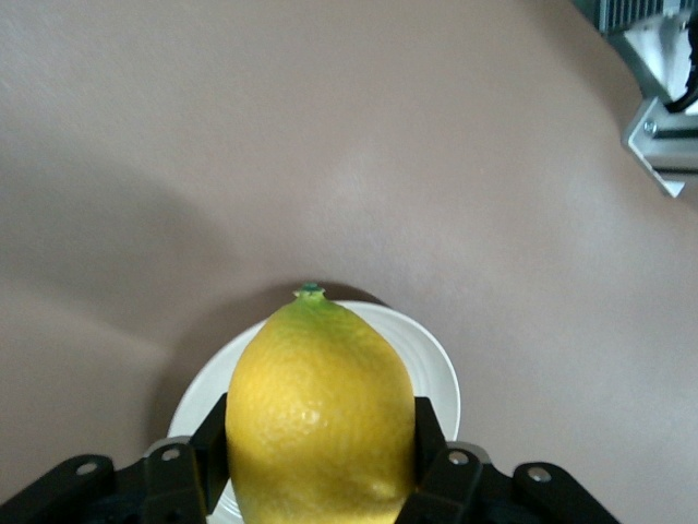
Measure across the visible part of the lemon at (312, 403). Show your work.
Actual size ≈ 5.8 cm
Opposite edges: (227, 403), (413, 403)
Size in pixels = 413 - 227 = 186 px
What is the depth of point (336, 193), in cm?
26.7
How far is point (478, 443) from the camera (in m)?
0.361
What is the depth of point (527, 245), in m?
0.330
